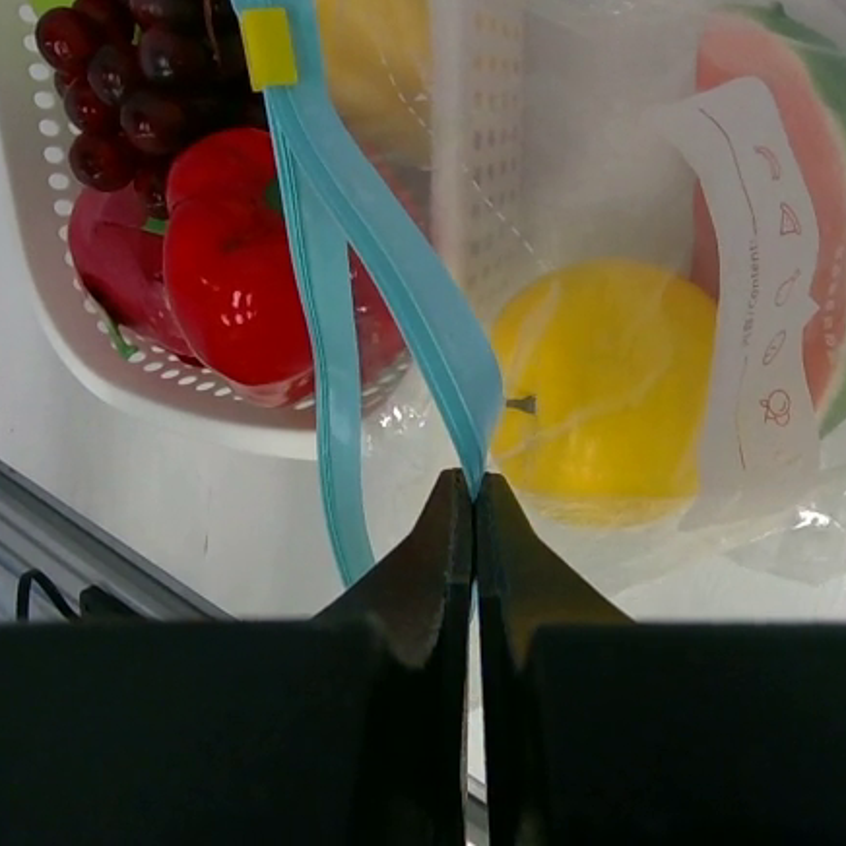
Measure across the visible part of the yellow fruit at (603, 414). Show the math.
Real size ≈ 7.3 cm
Opposite edges: (603, 260), (603, 524)
Apparent size = 524 − 260 = 264 px
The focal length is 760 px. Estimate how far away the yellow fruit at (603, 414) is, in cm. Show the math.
Depth = focal length × real size ÷ apparent size = 760 × 7.3 ÷ 264 = 21.0 cm
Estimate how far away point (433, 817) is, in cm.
6.6
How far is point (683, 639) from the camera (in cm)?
3.4
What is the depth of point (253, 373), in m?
0.220
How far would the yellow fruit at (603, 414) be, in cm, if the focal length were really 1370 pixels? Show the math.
Depth = focal length × real size ÷ apparent size = 1370 × 7.3 ÷ 264 = 37.9 cm
